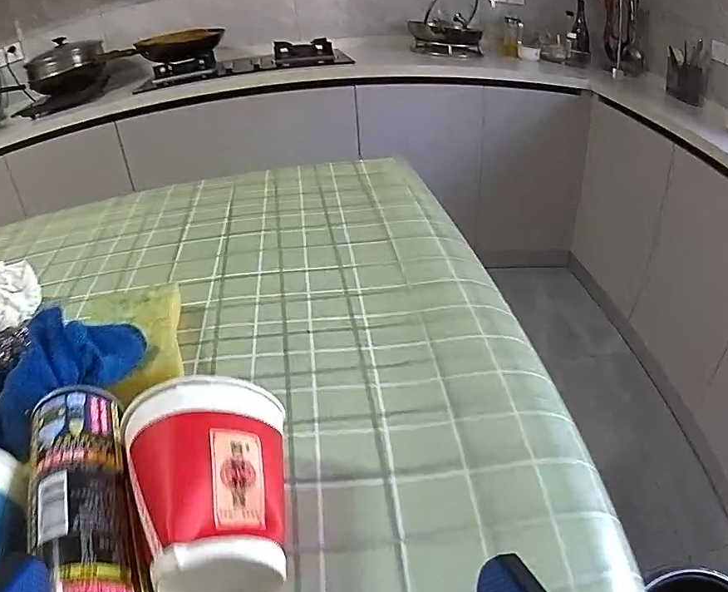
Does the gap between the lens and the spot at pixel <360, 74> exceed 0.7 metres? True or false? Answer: true
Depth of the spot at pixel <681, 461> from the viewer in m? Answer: about 1.25 metres
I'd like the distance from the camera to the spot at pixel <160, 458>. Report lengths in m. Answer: about 0.18 metres
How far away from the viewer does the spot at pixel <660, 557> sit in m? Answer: about 1.01 metres
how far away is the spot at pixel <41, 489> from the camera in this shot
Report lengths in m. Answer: about 0.17 metres
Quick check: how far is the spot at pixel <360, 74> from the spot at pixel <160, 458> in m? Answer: about 1.55 metres
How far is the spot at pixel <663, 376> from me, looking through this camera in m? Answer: about 1.45 metres
